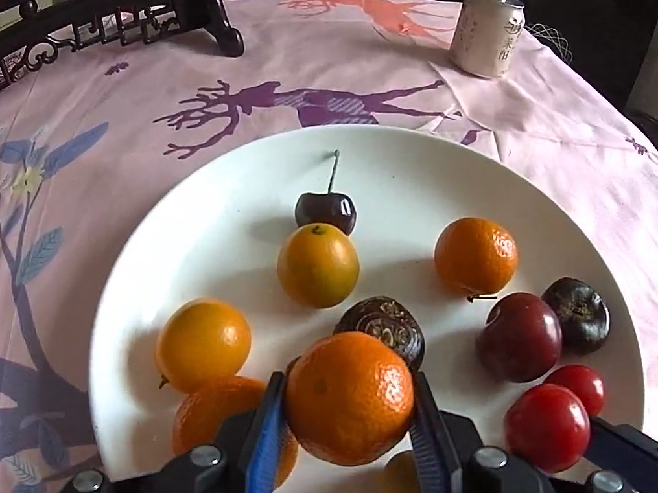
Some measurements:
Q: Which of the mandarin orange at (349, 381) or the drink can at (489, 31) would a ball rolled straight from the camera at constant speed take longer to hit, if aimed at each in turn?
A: The drink can.
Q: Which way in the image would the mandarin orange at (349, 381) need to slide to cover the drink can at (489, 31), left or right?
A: Right.
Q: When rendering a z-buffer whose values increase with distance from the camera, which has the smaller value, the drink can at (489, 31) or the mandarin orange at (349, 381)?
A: The mandarin orange.
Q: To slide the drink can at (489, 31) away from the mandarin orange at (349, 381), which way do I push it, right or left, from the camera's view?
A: Right.
